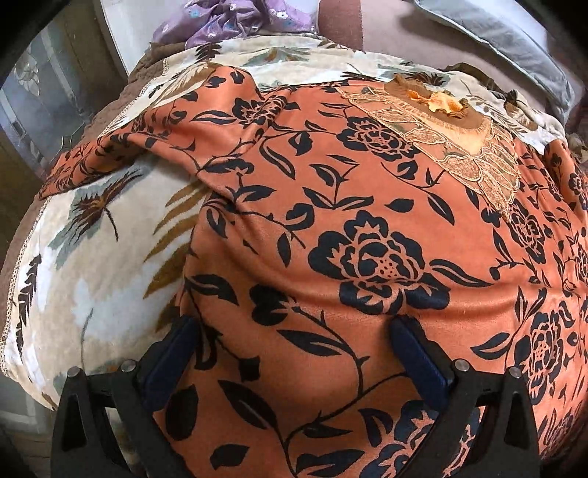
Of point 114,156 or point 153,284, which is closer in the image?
point 153,284

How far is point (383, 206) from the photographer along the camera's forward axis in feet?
0.433

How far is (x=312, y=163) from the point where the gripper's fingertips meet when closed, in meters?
0.101

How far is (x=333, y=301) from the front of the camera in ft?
0.343

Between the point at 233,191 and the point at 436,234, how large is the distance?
0.436 ft

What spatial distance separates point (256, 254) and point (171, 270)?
0.171 feet

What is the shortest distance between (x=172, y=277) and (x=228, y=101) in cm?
15.8

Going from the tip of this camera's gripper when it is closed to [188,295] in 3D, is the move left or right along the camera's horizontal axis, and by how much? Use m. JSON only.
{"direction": "left", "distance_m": 0.055}

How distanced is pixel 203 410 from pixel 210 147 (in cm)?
16.9

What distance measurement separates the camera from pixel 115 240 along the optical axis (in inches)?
5.08

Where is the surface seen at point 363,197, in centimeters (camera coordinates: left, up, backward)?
(-4.5, 3.5, -13.5)

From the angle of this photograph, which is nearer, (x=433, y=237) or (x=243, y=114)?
(x=433, y=237)

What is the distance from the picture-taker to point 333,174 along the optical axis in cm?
14.6

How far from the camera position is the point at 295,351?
0.310 ft

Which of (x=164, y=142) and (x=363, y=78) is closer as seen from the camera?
(x=164, y=142)

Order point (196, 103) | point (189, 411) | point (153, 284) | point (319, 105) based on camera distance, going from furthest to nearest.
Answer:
point (319, 105) > point (196, 103) > point (153, 284) > point (189, 411)

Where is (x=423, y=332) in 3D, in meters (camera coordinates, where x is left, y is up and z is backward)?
(-0.058, -0.035, -0.083)

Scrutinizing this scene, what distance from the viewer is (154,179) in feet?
0.510

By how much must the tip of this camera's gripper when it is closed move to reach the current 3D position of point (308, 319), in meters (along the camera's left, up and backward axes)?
(-0.008, 0.003, 0.029)

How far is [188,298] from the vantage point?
108 mm

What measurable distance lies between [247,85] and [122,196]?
0.536 ft

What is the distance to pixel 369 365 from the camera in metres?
0.091

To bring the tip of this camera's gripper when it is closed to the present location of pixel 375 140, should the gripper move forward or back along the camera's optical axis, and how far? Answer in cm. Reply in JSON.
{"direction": "forward", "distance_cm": 3.5}

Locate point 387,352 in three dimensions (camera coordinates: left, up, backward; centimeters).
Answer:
(-4.6, -4.8, -9.3)

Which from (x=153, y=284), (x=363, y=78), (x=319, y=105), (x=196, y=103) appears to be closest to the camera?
(x=153, y=284)

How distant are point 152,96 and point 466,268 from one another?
537 millimetres

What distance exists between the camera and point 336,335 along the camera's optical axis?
0.321ft
